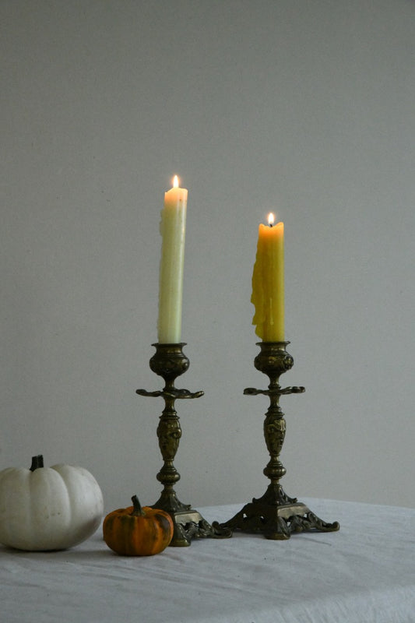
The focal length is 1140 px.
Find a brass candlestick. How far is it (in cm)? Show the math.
Pixel: (169, 447)
Opposite edges: (163, 344), (186, 545)
Apparent size = √((186 - 163)² + (545 - 344)²) = 202 px
Physical size ≈ 20.8 cm
Depth = focal length · physical size / apparent size = 1140 · 20.8 / 202 = 117.4 cm
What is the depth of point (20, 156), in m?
1.442
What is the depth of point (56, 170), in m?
1.472
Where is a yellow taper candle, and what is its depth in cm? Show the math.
Pixel: (171, 264)
Opposite edges: (168, 343), (176, 175)
Apparent size = √((176 - 168)² + (343 - 175)²) = 168 px
Physical size ≈ 17.3 cm
Depth = focal length · physical size / apparent size = 1140 · 17.3 / 168 = 117.4 cm
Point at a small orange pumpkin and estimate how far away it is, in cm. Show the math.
Pixel: (138, 529)
Opposite edges: (103, 530), (173, 529)
Apparent size = √((173 - 103)² + (530 - 529)²) = 70 px
Physical size ≈ 6.8 cm
Depth = focal length · physical size / apparent size = 1140 · 6.8 / 70 = 110.7 cm
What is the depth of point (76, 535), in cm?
114.2
